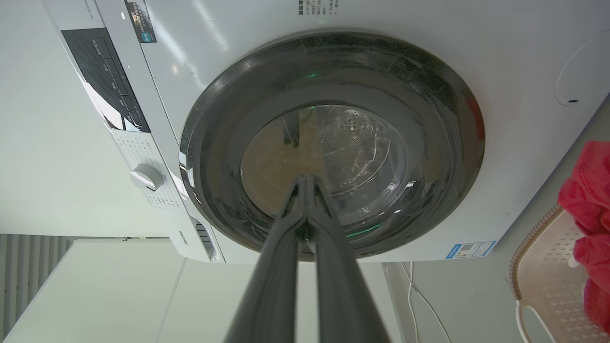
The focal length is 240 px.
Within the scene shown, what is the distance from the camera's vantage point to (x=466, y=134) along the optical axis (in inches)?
13.22

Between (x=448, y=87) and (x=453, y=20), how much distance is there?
0.281ft

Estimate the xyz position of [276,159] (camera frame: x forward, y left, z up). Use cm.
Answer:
(44.9, 5.2, 1.7)

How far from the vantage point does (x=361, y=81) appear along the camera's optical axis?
294 millimetres

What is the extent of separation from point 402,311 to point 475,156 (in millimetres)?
1248

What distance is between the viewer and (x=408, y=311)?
1.20 m

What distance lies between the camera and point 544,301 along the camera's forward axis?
1.295ft

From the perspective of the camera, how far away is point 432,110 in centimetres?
31.7

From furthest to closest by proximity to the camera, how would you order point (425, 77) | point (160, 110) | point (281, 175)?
point (281, 175) → point (160, 110) → point (425, 77)

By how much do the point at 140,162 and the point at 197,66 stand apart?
0.770ft

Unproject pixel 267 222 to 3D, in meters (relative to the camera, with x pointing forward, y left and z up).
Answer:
(0.493, 0.077, -0.112)

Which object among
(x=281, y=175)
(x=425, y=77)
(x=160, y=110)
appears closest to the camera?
(x=425, y=77)

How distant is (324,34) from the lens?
280 millimetres

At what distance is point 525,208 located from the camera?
20.87 inches

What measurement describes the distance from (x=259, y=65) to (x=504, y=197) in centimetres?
54.9

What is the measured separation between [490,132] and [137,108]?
0.58 meters

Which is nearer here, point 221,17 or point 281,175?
point 221,17

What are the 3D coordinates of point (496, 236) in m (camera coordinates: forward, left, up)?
(0.561, -0.472, -0.166)

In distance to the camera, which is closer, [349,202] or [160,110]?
[160,110]

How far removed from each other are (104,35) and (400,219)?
0.57 m

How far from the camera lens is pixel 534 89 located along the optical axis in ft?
1.14

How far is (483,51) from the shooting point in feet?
1.03
